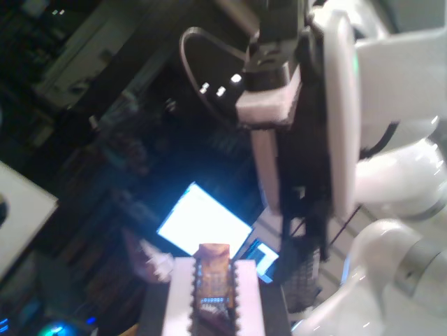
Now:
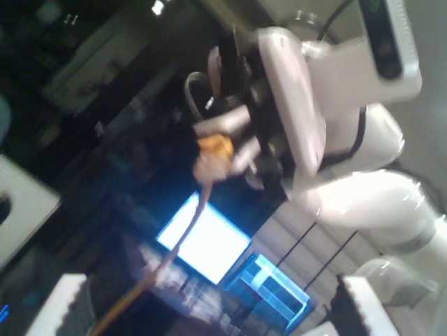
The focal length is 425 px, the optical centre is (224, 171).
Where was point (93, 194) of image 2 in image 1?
[89, 193]
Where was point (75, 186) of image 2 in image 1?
[70, 186]
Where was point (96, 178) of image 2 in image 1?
[91, 177]
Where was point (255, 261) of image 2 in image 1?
[259, 248]
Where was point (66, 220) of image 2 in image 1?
[65, 221]
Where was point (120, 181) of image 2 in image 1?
[116, 178]
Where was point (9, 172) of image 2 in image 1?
[1, 175]
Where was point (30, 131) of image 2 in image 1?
[20, 134]
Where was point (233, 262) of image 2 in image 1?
[238, 249]
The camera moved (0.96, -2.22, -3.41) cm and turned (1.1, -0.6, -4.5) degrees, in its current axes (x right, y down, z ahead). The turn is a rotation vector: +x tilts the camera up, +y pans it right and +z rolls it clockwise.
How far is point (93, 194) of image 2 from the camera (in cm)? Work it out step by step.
In image 1: (89, 193)
Lens distortion: small
Without the rotation = (89, 193) rotated by (-1.1, 0.6, 4.5) degrees = (92, 191)
Parallax in y = 191 − 194 = -3 px, too small to triangulate
Depth by eye ≈ 232.7 cm
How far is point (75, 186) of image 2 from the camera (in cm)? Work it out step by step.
In image 1: (70, 186)
Lens distortion: small
Without the rotation = (70, 186) rotated by (-1.1, 0.6, 4.5) degrees = (74, 182)
Parallax in y = 182 − 186 = -4 px, too small to triangulate
Depth by eye ≈ 231.6 cm
